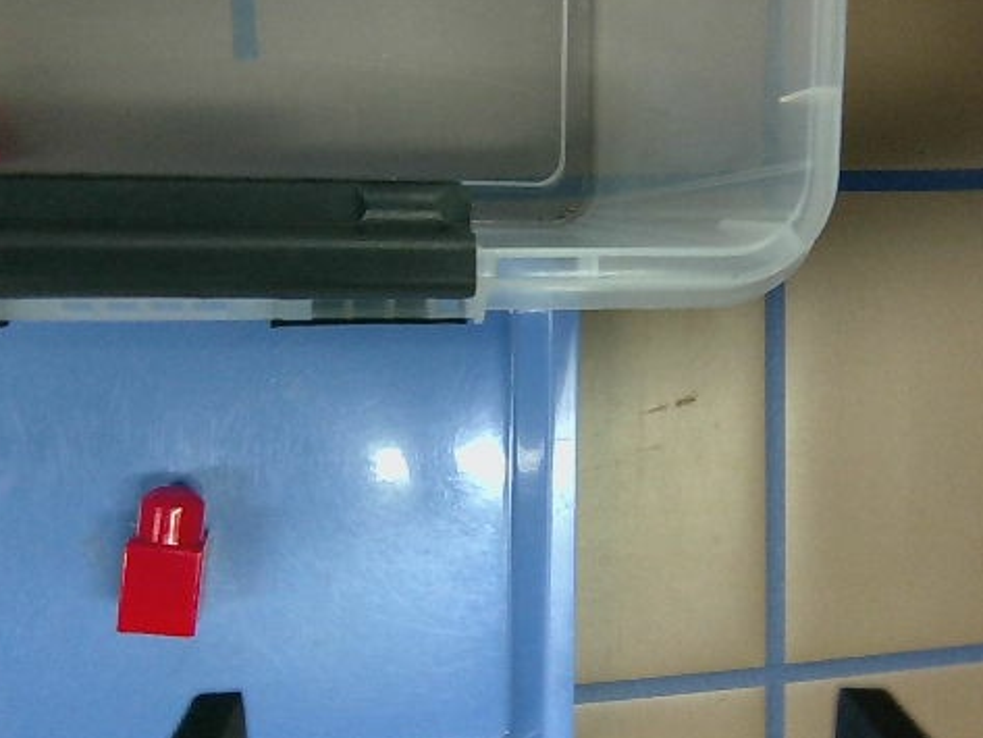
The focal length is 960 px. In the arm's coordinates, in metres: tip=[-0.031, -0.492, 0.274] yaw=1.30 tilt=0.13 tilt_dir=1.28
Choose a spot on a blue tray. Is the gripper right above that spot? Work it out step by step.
Blue tray: pixel (379, 468)
Spot straight below the gripper: (416, 421)
Offset right in the picture ≈ -0.017 m
Offset up in the picture ≈ -0.021 m
Picture right, in the arm's axes = (cos(yaw), sin(yaw)) = (cos(1.30), sin(1.30)) = (0.267, 0.964)
Picture up, in the arm's axes = (-sin(yaw), cos(yaw)) = (-0.964, 0.267)
Move = offset right × picture right + offset up × picture up = -0.017 × (0.267, 0.964) + (-0.021) × (-0.964, 0.267) = (0.016, -0.022) m
Goal = tip + move = (-0.031, -0.492) + (0.016, -0.022) = (-0.015, -0.514) m
Length of the move = √(0.016² + (-0.022)²) = 0.027 m
Lined up (within 0.02 m)? 0.027 ≥ 0.02, so no
